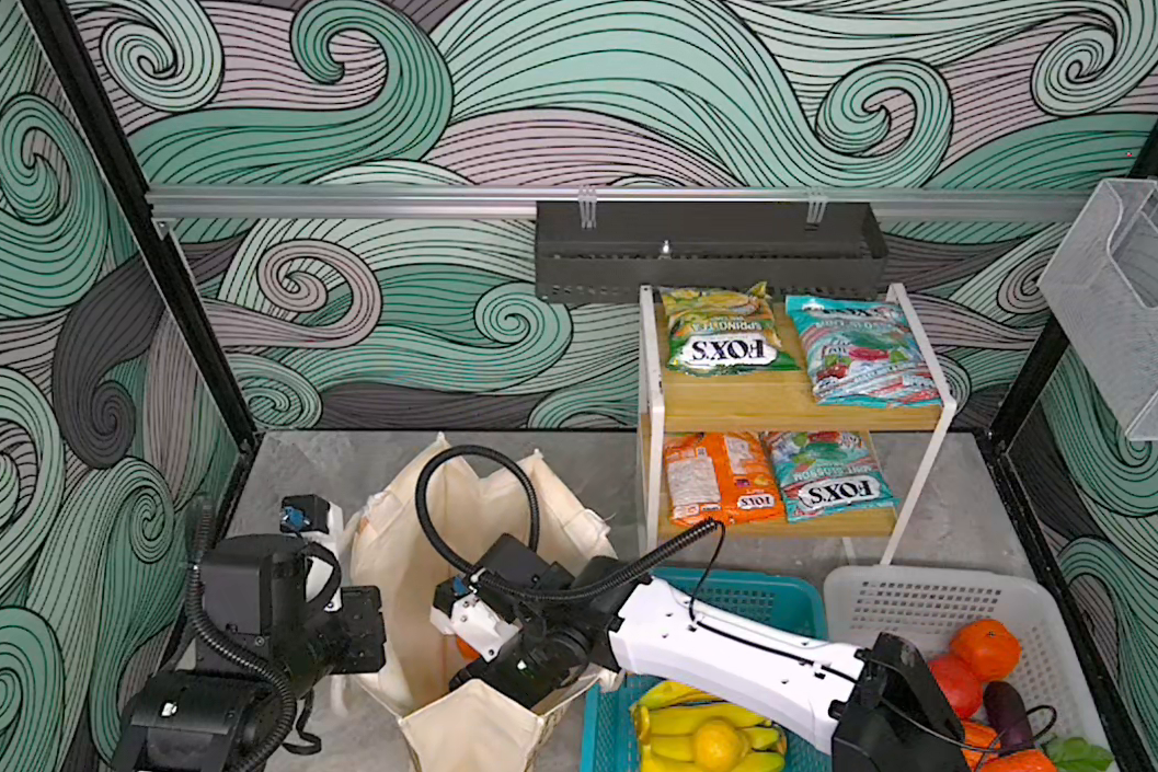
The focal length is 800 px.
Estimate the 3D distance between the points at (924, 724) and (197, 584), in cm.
49.7
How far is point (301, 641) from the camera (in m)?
0.58
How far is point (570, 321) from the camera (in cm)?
113.2
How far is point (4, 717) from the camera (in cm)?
77.3
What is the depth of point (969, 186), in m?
0.97
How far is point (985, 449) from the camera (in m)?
1.26
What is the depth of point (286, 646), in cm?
56.1
